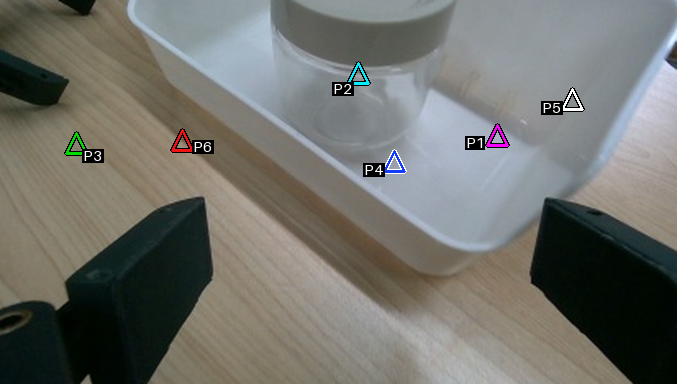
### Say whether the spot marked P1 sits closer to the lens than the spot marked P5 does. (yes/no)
No

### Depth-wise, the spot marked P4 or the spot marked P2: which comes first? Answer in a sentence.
For the spot marked P4 versus the spot marked P2, closer to the camera is the spot marked P2.

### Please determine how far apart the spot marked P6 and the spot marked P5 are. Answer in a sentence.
Taking depth into account, the spot marked P6 and the spot marked P5 are 8.5in apart.

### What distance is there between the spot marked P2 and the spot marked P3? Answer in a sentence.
The direct distance between the spot marked P2 and the spot marked P3 works out to 6.7in.

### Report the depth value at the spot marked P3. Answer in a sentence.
The estimated depth of the spot marked P3 from the camera is 7.9in.

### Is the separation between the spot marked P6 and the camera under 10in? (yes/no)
Yes

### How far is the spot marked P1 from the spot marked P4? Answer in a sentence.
The estimated distance from the spot marked P4 to the spot marked P1 is 2.8in.

